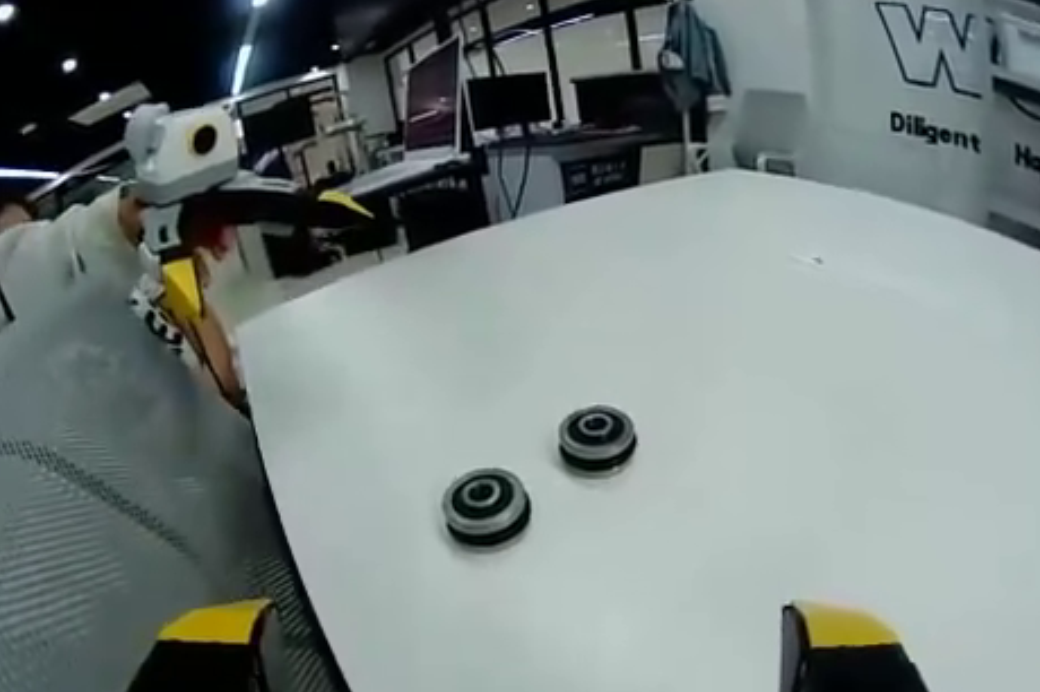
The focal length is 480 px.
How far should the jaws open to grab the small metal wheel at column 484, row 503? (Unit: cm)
4.3
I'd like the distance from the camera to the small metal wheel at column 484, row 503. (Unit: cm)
22.5
